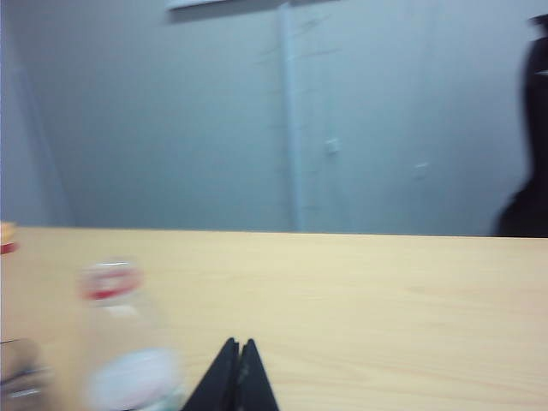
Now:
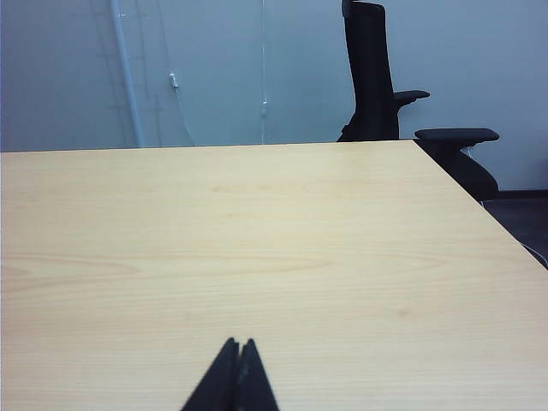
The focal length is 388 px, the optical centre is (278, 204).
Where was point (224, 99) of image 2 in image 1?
[379, 163]
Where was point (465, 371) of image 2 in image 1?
out of view
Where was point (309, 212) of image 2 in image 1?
[531, 330]
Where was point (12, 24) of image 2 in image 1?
[204, 102]
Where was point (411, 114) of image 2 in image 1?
out of view
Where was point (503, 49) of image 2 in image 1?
out of view
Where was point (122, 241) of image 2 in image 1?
[349, 338]
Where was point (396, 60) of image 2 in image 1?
out of view
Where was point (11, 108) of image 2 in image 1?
[196, 169]
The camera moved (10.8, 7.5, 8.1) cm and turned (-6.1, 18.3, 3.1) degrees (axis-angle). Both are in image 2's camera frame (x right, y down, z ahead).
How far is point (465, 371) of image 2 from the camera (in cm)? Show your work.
Same point in image 1: out of view, so can't triangulate
Estimated depth ≈ 27.1 cm
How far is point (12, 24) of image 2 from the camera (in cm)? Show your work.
Same point in image 1: (204, 102)
Lens distortion: small
Without the rotation = (204, 102) rotated by (6.1, -18.3, -3.1) degrees = (48, 48)
Shift in x = 48 − 12 = 36 px
Pixels from centre = 48 − 278 = -230 px
Depth = (focal length × move right − pixels from centre × move ahead) ÷ shift = (388 × 10.8 − (-230) × 8.1) ÷ 36 = (4190.4 − (-1863)) ÷ 36 = 6053.4 ÷ 36 = 168.1 cm
